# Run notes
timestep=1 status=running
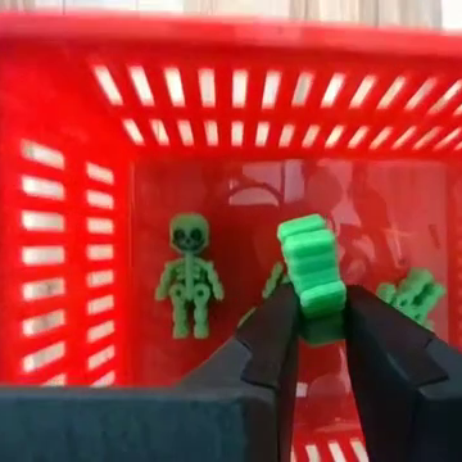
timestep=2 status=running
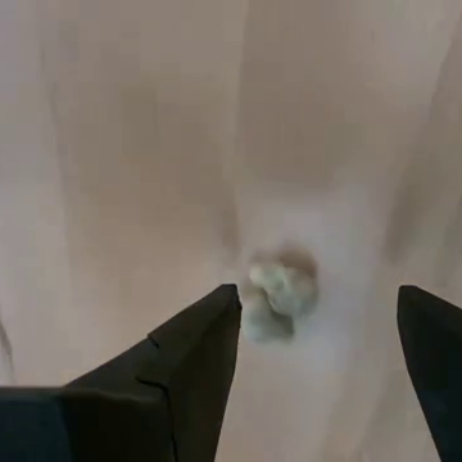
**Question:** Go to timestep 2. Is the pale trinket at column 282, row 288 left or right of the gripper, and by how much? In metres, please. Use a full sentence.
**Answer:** The left/right gap between the gripper fingers and the pale trinket at column 282, row 288 measures 0.01 m left.

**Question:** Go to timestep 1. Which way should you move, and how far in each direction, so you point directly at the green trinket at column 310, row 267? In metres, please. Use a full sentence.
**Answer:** You point straight at the green trinket at column 310, row 267 after moving 0.00 m left and 0.02 m up.

